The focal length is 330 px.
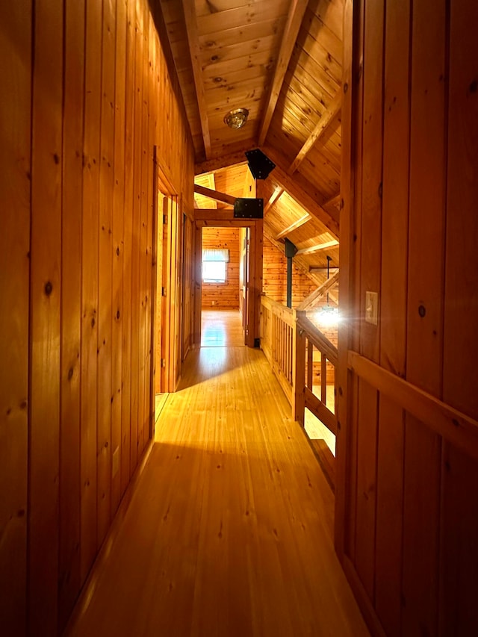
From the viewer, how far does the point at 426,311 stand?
79 centimetres

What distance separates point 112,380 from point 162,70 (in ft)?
7.57

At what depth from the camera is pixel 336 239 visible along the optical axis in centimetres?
548

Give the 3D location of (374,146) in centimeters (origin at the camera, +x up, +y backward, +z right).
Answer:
(56, -109, 45)

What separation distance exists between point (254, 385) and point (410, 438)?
8.68 ft

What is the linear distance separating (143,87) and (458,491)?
2.24 m

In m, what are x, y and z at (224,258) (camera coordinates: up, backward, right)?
(2.05, -11.41, -0.50)

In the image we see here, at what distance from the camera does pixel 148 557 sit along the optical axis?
4.38ft

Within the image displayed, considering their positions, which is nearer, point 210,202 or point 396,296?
point 396,296

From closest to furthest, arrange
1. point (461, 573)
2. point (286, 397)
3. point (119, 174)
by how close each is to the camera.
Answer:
point (461, 573) → point (119, 174) → point (286, 397)

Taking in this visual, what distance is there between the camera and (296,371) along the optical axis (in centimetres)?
271

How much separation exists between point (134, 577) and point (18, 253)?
4.02 feet

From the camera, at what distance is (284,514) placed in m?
1.61

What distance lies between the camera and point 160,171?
7.90 ft

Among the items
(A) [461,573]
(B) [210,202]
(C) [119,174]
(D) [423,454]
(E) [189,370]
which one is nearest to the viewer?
(A) [461,573]

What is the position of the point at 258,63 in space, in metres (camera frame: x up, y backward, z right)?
(2.39, -3.11, 0.18)

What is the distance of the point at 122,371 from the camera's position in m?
1.57

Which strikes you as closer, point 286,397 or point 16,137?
point 16,137

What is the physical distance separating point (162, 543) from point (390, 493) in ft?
3.26

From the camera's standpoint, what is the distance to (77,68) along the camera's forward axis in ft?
3.28

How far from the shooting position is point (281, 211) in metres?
6.92

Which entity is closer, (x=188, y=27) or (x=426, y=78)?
(x=426, y=78)

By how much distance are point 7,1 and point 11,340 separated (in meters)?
0.70
